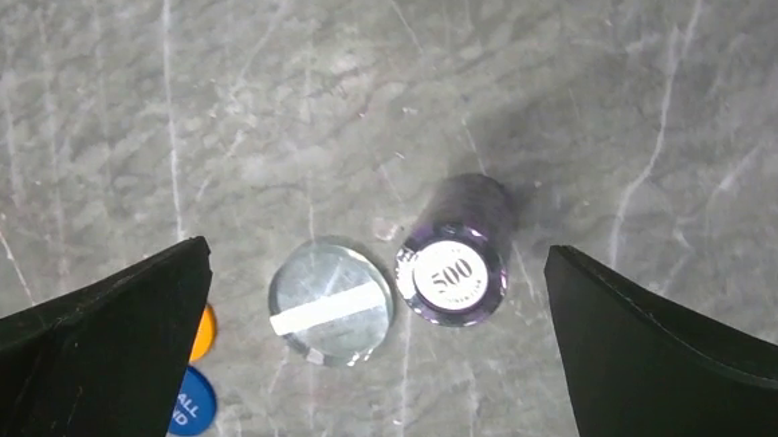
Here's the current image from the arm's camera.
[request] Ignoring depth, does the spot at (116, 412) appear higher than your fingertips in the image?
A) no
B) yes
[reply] A)
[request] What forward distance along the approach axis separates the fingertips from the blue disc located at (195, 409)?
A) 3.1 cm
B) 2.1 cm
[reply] A)
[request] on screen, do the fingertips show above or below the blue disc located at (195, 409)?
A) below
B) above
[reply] B)
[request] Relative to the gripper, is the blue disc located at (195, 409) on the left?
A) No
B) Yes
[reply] B)
